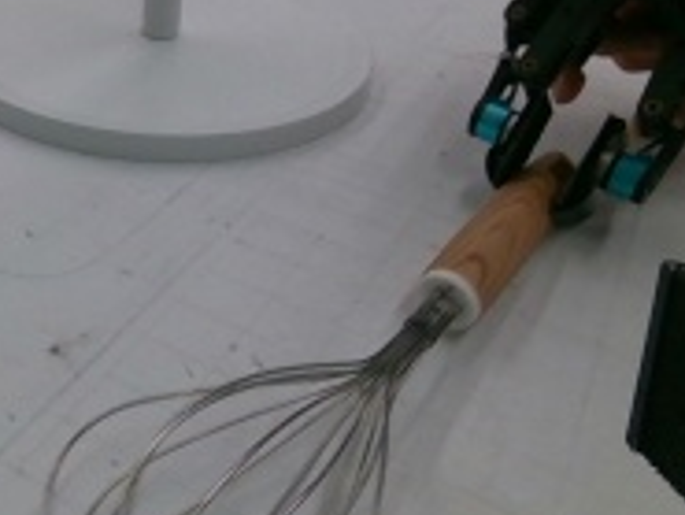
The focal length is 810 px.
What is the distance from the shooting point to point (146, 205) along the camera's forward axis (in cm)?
29.0

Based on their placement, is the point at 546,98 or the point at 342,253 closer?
the point at 342,253

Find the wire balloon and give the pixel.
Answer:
[235, 513]

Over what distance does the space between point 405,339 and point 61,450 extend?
0.11 m

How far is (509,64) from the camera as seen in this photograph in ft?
1.05

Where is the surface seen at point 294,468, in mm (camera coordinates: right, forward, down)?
(-13, 211, 55)

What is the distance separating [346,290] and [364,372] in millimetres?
43

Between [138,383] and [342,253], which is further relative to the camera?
[342,253]

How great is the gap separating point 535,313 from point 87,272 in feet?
0.48

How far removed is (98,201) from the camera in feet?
0.94

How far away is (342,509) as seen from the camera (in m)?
0.20

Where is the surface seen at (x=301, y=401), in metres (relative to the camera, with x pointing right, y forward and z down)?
(-0.012, 0.230, 0.041)

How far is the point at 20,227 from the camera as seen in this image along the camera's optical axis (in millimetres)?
267

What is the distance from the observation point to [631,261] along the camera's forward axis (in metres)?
0.32

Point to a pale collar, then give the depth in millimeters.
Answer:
(457, 298), 255 millimeters

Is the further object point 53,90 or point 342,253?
point 53,90

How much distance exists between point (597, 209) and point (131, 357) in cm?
20.2

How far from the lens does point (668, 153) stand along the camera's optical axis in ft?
1.01

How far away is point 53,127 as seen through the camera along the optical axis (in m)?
0.31
